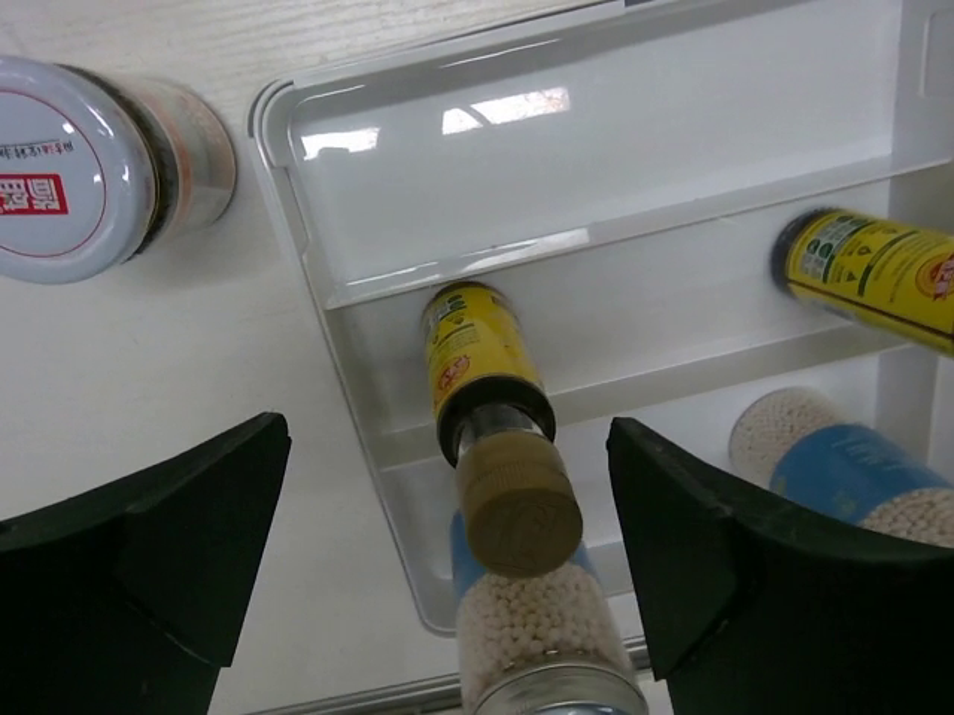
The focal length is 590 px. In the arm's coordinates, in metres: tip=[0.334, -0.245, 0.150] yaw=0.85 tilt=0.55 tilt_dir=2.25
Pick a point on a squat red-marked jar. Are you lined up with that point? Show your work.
Squat red-marked jar: pixel (117, 163)
Spot straight below the gripper: (435, 364)
Gap right in the picture ~ -0.087 m
Gap up in the picture ~ 0.064 m
Picture right, in the arm's axes = (cos(yaw), sin(yaw)) = (cos(0.85), sin(0.85)) = (0.660, 0.751)
Picture up, in the arm's axes = (-sin(yaw), cos(yaw)) = (-0.751, 0.660)
Move = gap right * picture right + gap up * picture up = -0.087 * (0.660, 0.751) + 0.064 * (-0.751, 0.660) = (-0.105, -0.023) m
Goal = tip + move = (0.334, -0.245) + (-0.105, -0.023) = (0.229, -0.268) m
Distance to move = sqrt((-0.105)**2 + (-0.023)**2) = 0.107 m
Lined up (within 0.02 m)? 0.107 >= 0.02, so no
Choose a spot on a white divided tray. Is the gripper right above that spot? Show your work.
White divided tray: pixel (607, 160)
Spot straight below the gripper: (435, 364)
Gap right in the picture ~ 0.080 m
Gap up in the picture ~ 0.064 m
Picture right, in the arm's axes = (cos(yaw), sin(yaw)) = (cos(0.85), sin(0.85)) = (0.660, 0.751)
Picture up, in the arm's axes = (-sin(yaw), cos(yaw)) = (-0.751, 0.660)
Move = gap right * picture right + gap up * picture up = 0.080 * (0.660, 0.751) + 0.064 * (-0.751, 0.660) = (0.005, 0.102) m
Goal = tip + move = (0.334, -0.245) + (0.005, 0.102) = (0.339, -0.143) m
Distance to move = sqrt(0.005**2 + 0.102**2) = 0.102 m
Lined up (within 0.02 m)? 0.102 >= 0.02, so no
